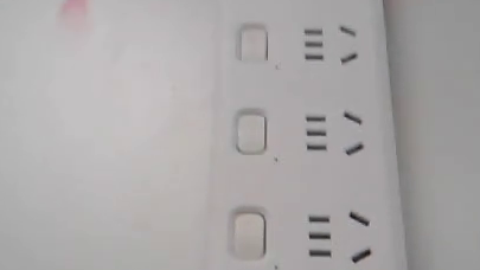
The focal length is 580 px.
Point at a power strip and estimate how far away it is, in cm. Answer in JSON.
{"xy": [307, 199], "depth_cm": 20.2}
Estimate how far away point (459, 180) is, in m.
0.23
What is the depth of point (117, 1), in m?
0.28
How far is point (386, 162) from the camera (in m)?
0.21
